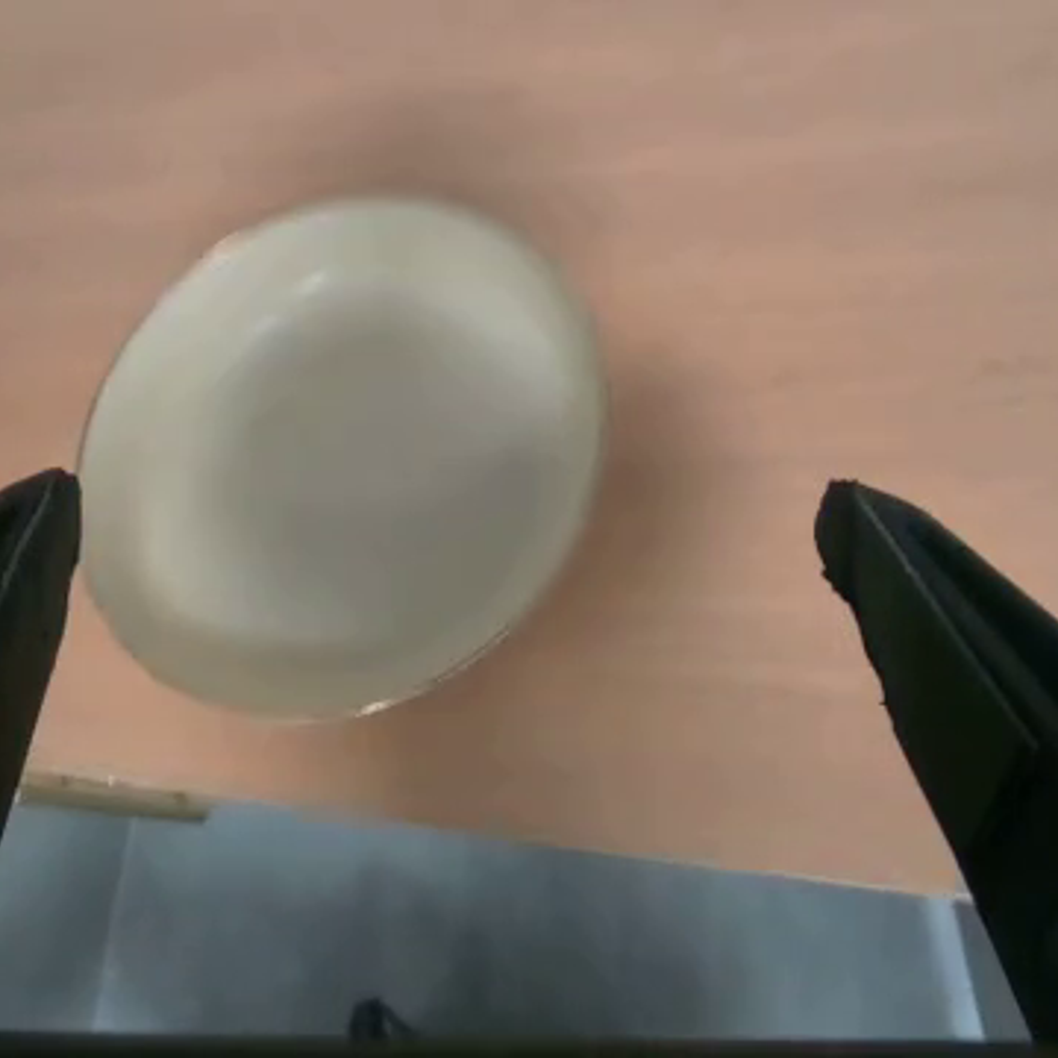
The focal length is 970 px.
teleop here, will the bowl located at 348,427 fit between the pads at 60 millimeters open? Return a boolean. false
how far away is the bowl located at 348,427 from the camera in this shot roughly 278 millimeters
